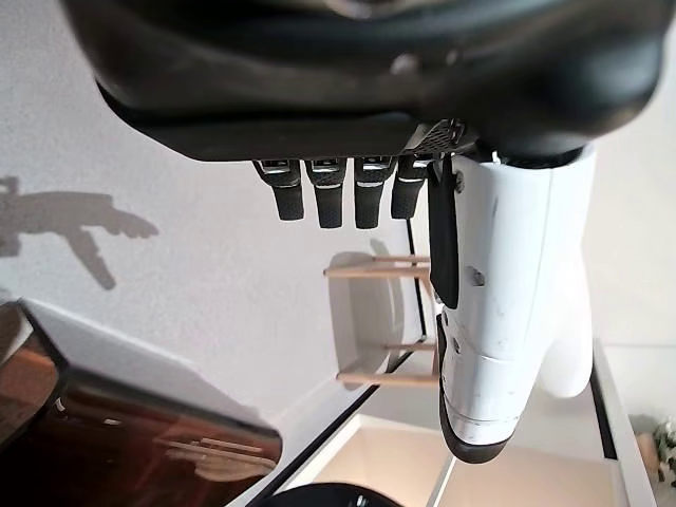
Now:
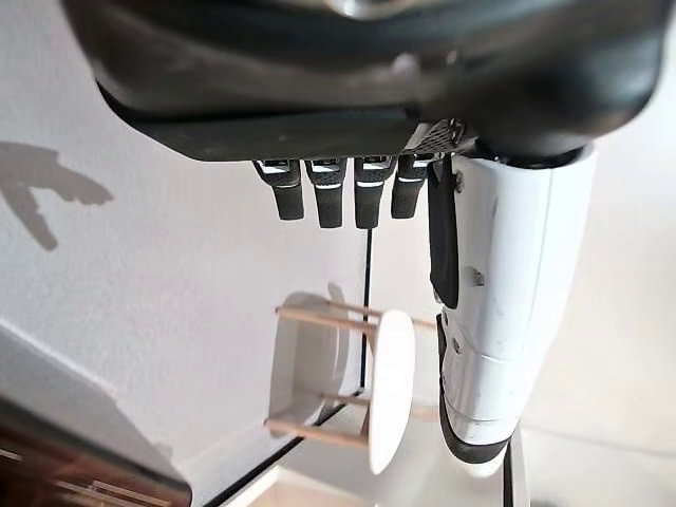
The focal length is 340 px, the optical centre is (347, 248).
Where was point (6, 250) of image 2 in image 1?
[64, 252]
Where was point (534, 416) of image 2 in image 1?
[612, 331]
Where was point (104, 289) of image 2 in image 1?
[160, 275]
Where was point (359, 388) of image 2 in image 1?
[422, 336]
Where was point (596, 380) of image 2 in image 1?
out of view
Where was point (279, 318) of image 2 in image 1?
[328, 279]
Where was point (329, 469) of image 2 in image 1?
[407, 410]
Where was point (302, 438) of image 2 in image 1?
[377, 386]
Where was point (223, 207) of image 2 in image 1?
[250, 177]
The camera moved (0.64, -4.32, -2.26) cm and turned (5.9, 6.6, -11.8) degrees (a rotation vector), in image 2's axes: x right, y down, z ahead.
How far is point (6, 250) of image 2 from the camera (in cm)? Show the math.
Match in image 1: (64, 252)
Lens distortion: small
With the camera's turn undone = (64, 252) rotated by (-5.9, -6.6, 11.8) degrees = (-6, 220)
Parallax in y = 220 - 250 = -30 px
Pixels from centre = 220 - 248 = -28 px
Depth = (focal length * move down - pixels from centre * move ahead) / parallax = (340 * (-4.32) - (-28) * (-2.26)) / (-30) = (-1468.8 - 63.28) / (-30) = -1532.08 / (-30) = 51.1 cm
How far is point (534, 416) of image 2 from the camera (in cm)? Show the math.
Match in image 1: (612, 331)
Lens distortion: small
With the camera's turn undone = (612, 331) rotated by (-5.9, -6.6, 11.8) degrees = (538, 408)
Parallax in y = 408 - 416 = -8 px, too small to triangulate
Estimated depth ≈ 143.1 cm
